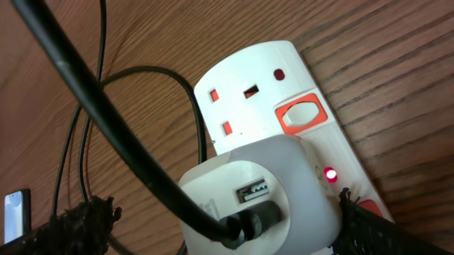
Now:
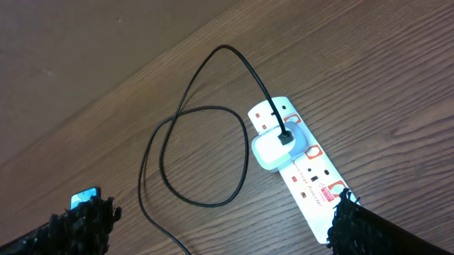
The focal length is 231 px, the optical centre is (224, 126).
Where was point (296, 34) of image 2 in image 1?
out of view
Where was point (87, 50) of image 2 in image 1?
out of view
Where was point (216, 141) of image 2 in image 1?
[154, 139]
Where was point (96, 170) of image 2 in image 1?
[26, 163]
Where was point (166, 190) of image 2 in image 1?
hidden
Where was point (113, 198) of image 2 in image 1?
[41, 209]
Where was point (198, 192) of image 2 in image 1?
[128, 231]
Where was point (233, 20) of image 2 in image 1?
out of view
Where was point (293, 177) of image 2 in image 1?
out of view
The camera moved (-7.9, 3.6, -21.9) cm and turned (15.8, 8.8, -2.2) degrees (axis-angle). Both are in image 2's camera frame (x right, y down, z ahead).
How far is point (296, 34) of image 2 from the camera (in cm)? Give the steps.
In image 1: out of view, so can't triangulate
Depth by eye ≈ 40.8 cm
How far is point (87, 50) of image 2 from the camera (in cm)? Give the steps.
In image 1: out of view, so can't triangulate
Depth by eye ≈ 46.5 cm
